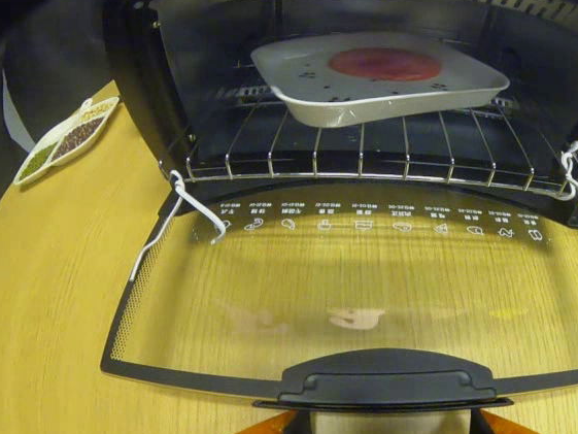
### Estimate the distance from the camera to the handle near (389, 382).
I'd say 0.105 m.

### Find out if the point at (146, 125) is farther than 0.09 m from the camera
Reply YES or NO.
YES.

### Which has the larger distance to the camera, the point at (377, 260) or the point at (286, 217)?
The point at (286, 217) is further away.

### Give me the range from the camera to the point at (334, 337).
It's about 0.167 m away.

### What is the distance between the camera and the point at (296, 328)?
Roughly 0.175 m from the viewpoint.

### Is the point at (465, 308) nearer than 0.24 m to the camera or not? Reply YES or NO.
YES.

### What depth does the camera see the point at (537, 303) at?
Roughly 0.158 m.

